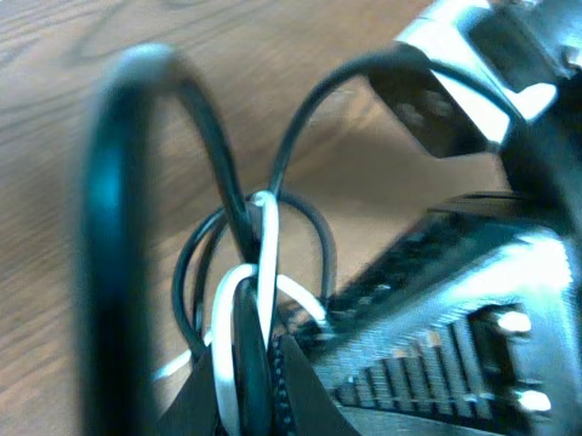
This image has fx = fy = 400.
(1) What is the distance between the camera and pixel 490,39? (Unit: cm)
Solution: 11.0 cm
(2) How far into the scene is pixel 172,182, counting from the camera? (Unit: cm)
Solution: 36.5 cm
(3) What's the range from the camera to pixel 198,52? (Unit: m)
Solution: 0.431 m
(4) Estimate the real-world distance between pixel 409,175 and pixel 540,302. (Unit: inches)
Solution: 14.5 in
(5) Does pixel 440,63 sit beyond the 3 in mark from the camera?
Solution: Yes
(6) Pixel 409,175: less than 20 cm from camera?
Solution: No
